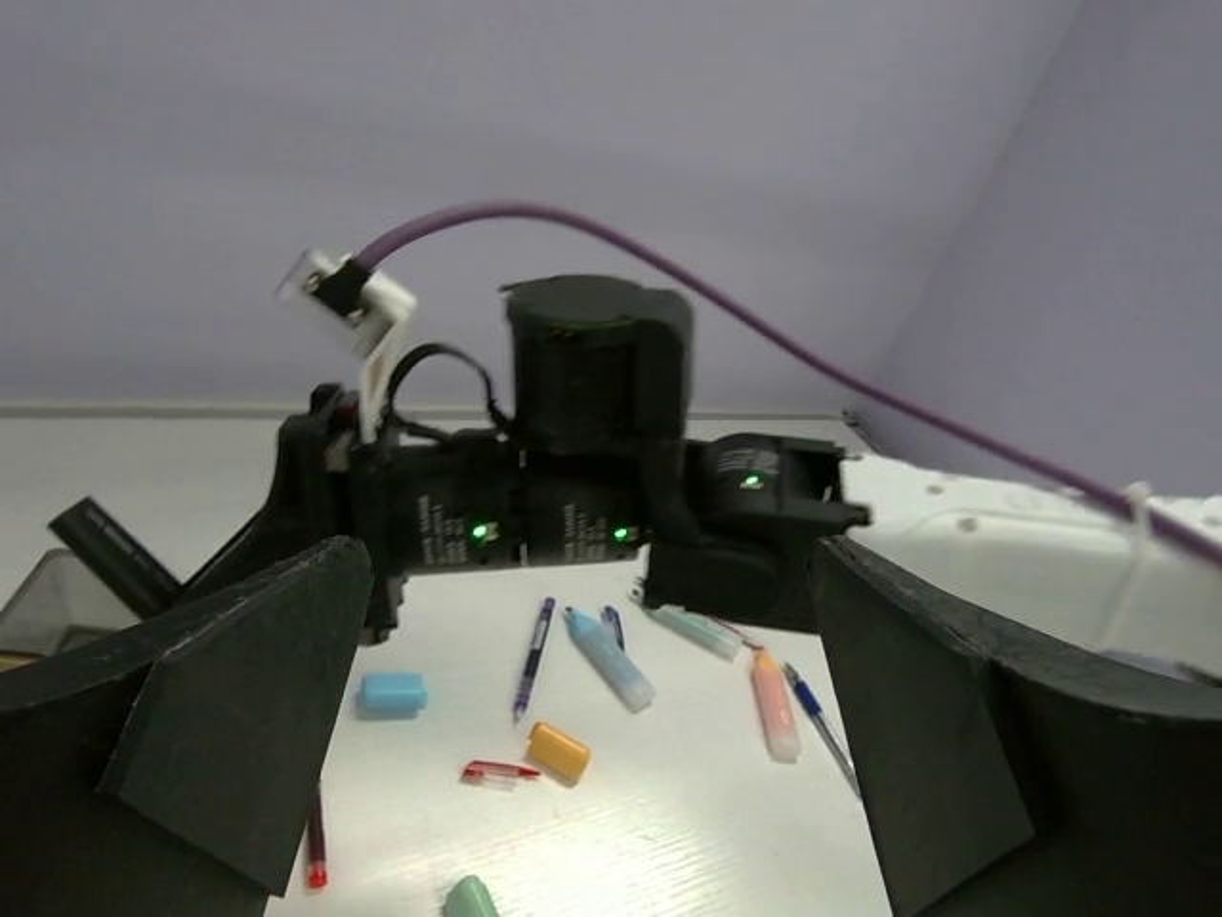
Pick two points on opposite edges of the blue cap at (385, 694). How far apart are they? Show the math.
Actual span ~ 4.3 cm
Edges: (359, 694), (426, 694)
Apparent span = 426 - 359 = 67 px
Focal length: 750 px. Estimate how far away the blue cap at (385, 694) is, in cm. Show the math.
Depth = focal length * actual span / apparent span = 750 * 4.3 / 67 = 48.1 cm
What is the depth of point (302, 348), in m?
0.728
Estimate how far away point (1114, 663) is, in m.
0.084
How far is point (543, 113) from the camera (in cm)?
67.5
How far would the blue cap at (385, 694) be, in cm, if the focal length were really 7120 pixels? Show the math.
Depth = focal length * actual span / apparent span = 7120 * 4.3 / 67 = 457.0 cm
